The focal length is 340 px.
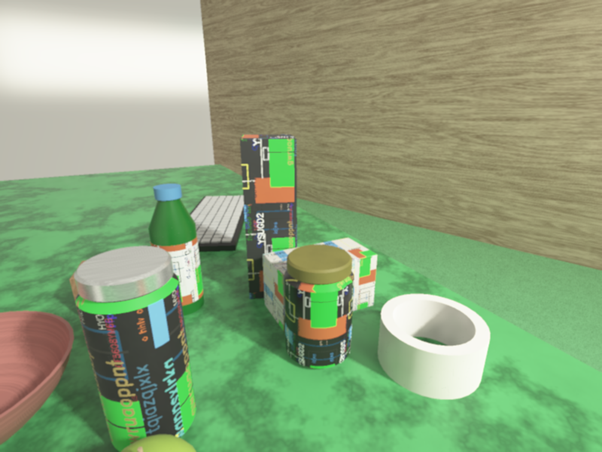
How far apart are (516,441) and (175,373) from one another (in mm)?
266

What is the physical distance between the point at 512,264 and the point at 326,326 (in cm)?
264.0

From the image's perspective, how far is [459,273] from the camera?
2318 millimetres

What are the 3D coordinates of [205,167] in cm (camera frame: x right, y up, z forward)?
(-41.8, 25.6, 147.9)

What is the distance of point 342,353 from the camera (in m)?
0.332

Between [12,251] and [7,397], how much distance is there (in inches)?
16.85

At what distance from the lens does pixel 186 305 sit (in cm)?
41.9

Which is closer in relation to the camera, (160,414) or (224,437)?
(160,414)

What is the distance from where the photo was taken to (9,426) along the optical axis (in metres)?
0.231

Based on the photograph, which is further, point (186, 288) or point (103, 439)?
point (186, 288)

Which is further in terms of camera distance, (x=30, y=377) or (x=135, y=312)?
(x=30, y=377)

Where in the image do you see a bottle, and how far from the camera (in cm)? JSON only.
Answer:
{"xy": [179, 242], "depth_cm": 39.3}

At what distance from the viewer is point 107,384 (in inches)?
8.90

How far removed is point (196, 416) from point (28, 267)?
459mm

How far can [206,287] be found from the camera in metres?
0.489

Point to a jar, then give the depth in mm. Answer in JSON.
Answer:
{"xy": [318, 305], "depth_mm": 305}

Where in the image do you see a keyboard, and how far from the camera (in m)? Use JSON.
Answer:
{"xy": [219, 222], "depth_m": 0.716}

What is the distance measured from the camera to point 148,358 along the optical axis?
0.737ft

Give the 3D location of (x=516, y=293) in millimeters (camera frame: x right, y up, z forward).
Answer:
(1326, -414, 2072)

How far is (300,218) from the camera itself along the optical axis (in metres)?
0.796
